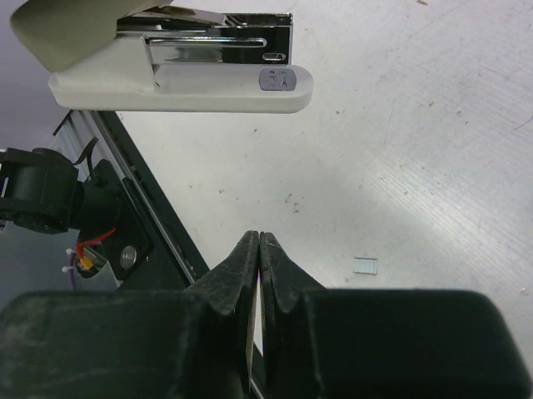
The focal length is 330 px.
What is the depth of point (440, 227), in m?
0.254
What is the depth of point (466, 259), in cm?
24.0
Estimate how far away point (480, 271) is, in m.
0.234
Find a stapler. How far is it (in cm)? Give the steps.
Position in the image: (117, 54)
Edges: (33, 53), (290, 57)
Apparent span = √((290 − 33)² + (57 − 53)²) = 257 px
Actual span ≈ 9.1 cm
Distance = focal length × actual span ÷ apparent span = 330 × 9.1 ÷ 257 = 11.7 cm
